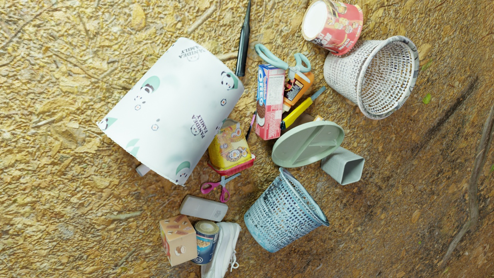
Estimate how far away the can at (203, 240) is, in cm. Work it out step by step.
Edges: (207, 220), (203, 264)
Actual span across the view ≈ 13.2 cm
Span in pixels = √((207 − 203)² + (264 − 220)²) = 44 px
Focal length ≈ 350 px
Distance from the camera = focal length × actual span / span in pixels = 350 × 13.2 / 44 = 105.0 cm
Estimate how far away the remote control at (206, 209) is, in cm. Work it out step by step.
Edges: (181, 203), (225, 214)
Actual span across the view ≈ 13.5 cm
Span in pixels = √((225 − 181)² + (214 − 203)²) = 45 px
Distance from the camera = focal length × actual span / span in pixels = 350 × 13.5 / 45 = 105.0 cm
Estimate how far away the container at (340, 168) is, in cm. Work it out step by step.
Edges: (322, 158), (360, 177)
Actual span across the view ≈ 14.4 cm
Span in pixels = √((360 − 322)² + (177 − 158)²) = 42 px
Distance from the camera = focal length × actual span / span in pixels = 350 × 14.4 / 42 = 120.0 cm
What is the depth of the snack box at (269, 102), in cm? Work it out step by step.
Edges: (271, 65), (267, 140)
Actual span across the view ≈ 20.7 cm
Span in pixels = √((271 − 267)² + (140 − 65)²) = 75 px
Distance from the camera = focal length × actual span / span in pixels = 350 × 20.7 / 75 = 96.6 cm
